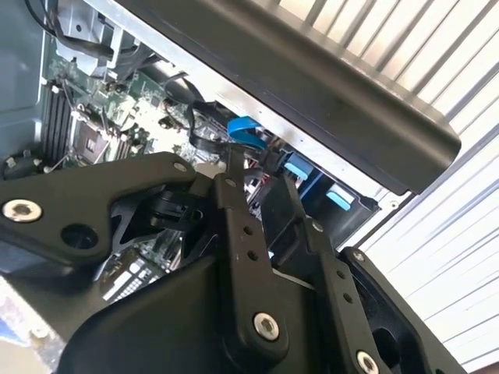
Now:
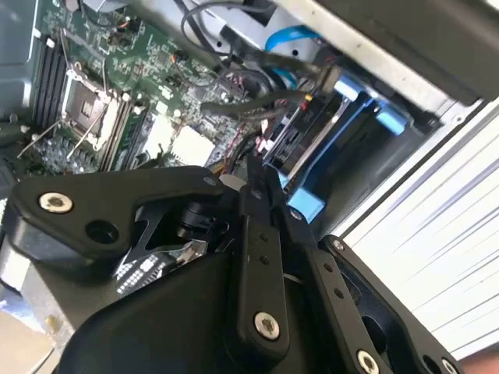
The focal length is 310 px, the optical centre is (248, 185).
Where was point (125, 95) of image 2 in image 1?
[123, 136]
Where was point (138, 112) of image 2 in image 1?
[135, 151]
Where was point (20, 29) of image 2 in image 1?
[29, 77]
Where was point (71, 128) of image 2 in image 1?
[78, 161]
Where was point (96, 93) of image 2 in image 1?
[98, 131]
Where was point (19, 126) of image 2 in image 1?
[32, 160]
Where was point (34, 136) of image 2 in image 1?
[46, 169]
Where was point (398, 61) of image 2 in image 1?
[337, 156]
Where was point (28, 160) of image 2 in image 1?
hidden
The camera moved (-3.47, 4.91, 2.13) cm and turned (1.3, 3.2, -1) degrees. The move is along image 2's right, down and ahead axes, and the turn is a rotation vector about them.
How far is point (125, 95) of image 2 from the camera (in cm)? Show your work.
Match in image 1: (123, 136)
Lens distortion: small
Corrected for the turn = (123, 136) rotated by (-1.3, -3.2, 1) degrees = (104, 140)
Parallax in y = 140 - 95 = 45 px
Pixels from centre = 140 - 185 = -45 px
Depth = (focal length · move down - pixels from centre · move ahead) / parallax = (310 · 4.91 - (-45) · 2.13) / 45 = (1522.1 - (-95.85)) / 45 = 1617.95 / 45 = 36.0 cm
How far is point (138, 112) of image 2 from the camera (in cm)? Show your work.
Match in image 1: (135, 151)
Lens distortion: small
Corrected for the turn = (135, 151) rotated by (-1.3, -3.2, 1) degrees = (116, 155)
Parallax in y = 155 - 112 = 43 px
Pixels from centre = 155 - 185 = -30 px
Depth = (focal length · move down - pixels from centre · move ahead) / parallax = (310 · 4.91 - (-30) · 2.13) / 43 = (1522.1 - (-63.9)) / 43 = 1586 / 43 = 36.9 cm
